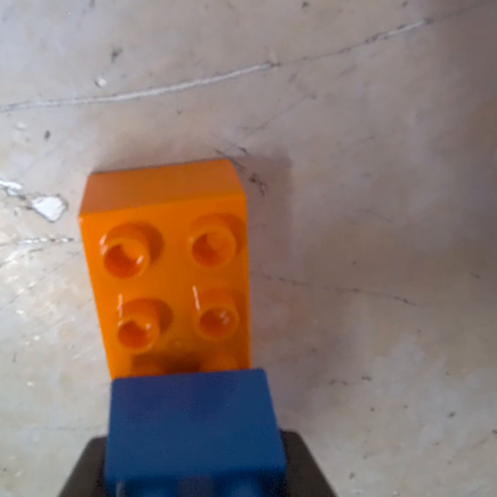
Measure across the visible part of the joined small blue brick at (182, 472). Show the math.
Real size ≈ 3.0 cm
Endpoints: (106, 479), (285, 465)
Apparent size = √((285 − 106)² + (479 − 465)²) = 180 px
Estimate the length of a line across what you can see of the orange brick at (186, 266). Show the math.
Real size ≈ 3.1 cm
Endpoints: (90, 274), (248, 262)
Apparent size = √((248 − 90)² + (274 − 262)²) = 158 px
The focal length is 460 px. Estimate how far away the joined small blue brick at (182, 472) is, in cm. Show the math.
Depth = focal length × real size / apparent size = 460 × 3.0 / 180 = 7.7 cm
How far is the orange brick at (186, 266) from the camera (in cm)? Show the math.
Depth = focal length × real size / apparent size = 460 × 3.1 / 158 = 9.0 cm
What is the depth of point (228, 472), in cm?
7.7
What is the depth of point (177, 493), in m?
0.08
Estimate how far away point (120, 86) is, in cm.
9.5
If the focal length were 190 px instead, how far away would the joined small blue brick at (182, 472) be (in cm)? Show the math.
Depth = focal length × real size / apparent size = 190 × 3.0 / 180 = 3.2 cm
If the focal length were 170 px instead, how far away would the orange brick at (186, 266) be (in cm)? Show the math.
Depth = focal length × real size / apparent size = 170 × 3.1 / 158 = 3.3 cm
